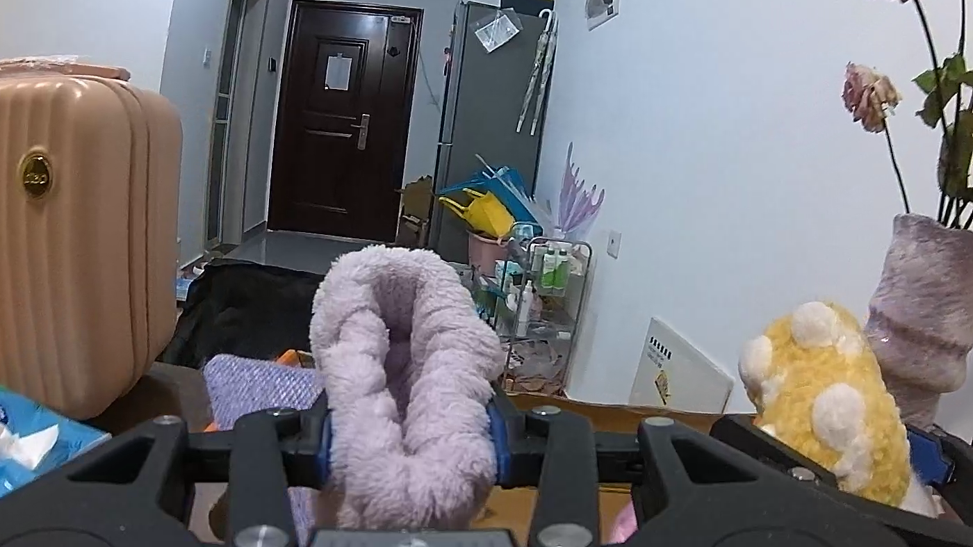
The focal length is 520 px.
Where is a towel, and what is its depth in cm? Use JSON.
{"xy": [408, 359], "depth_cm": 15.0}
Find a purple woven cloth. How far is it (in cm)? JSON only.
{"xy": [242, 387], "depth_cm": 18.4}
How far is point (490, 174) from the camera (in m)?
2.587
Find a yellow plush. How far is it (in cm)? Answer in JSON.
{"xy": [813, 381], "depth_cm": 12.6}
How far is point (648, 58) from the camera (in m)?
1.465
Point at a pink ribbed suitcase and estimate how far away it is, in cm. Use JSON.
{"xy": [21, 206], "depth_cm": 24.9}
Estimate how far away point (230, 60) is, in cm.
332.7
